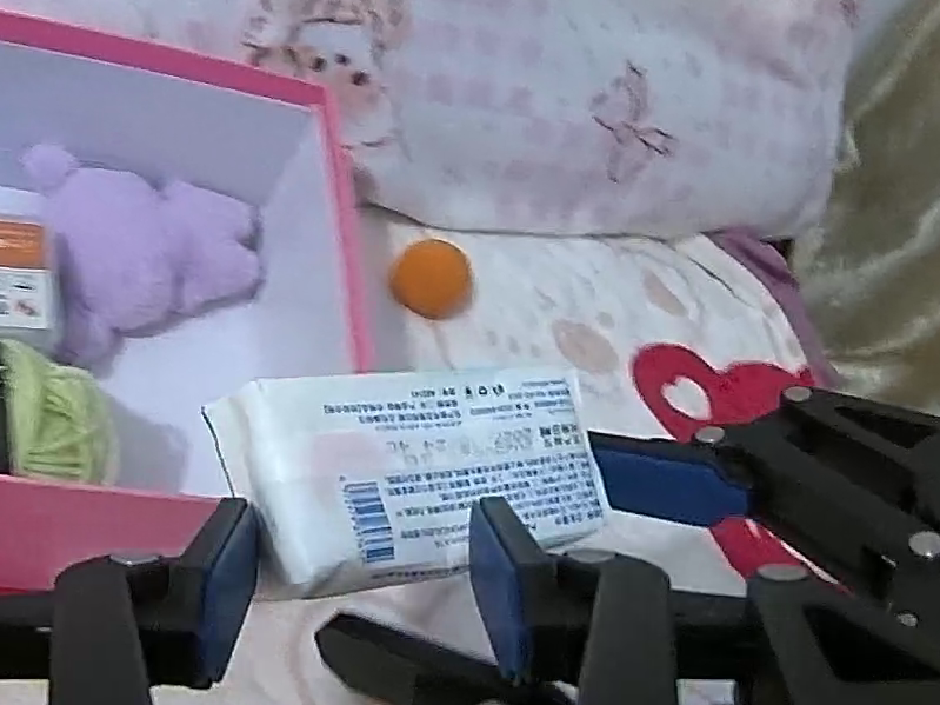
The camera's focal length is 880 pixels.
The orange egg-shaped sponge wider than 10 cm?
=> no
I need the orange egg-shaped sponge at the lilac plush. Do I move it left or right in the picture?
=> left
